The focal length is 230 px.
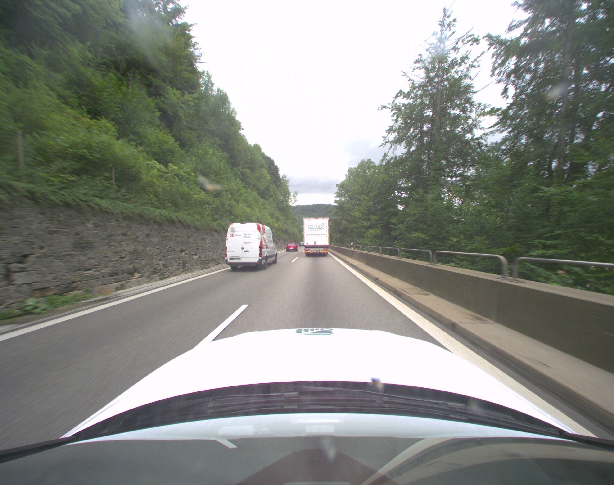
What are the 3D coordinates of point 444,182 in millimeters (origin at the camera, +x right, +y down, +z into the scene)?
(11541, -4961, 19848)

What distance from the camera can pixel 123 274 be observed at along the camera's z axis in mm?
7567

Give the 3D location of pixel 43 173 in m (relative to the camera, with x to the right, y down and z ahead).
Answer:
(-7.06, -1.75, 6.06)

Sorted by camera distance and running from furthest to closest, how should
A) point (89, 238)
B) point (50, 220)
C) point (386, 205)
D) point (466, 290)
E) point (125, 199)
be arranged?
point (386, 205) > point (125, 199) > point (89, 238) > point (50, 220) > point (466, 290)

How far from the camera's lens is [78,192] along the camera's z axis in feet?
22.3

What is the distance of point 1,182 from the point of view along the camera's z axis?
5083 mm

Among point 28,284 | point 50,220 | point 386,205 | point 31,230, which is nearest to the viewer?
point 28,284

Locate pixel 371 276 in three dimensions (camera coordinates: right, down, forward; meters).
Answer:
(2.49, 1.46, 9.48)

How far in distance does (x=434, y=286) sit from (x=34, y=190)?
1020 cm

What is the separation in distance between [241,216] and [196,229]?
9.78m

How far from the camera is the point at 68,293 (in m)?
5.83

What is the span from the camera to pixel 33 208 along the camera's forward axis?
18.4ft

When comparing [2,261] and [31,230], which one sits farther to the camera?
[31,230]

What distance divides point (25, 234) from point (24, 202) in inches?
29.8

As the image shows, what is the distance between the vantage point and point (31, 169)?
232 inches

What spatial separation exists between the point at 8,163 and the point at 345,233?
60.9 metres

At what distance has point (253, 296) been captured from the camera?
6.38 meters

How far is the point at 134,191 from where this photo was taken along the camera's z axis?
933 centimetres

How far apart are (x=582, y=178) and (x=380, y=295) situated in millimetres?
7591

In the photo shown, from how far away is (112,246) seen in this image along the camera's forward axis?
748 cm

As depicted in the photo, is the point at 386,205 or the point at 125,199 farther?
the point at 386,205

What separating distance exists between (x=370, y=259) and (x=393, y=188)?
41.3ft
